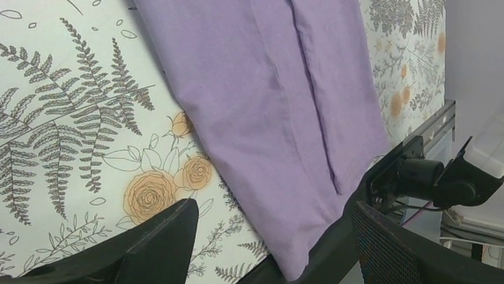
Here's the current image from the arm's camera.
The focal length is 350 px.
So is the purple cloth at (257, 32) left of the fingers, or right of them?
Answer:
left
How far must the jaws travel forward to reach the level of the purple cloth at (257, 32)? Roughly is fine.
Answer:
about 7 in
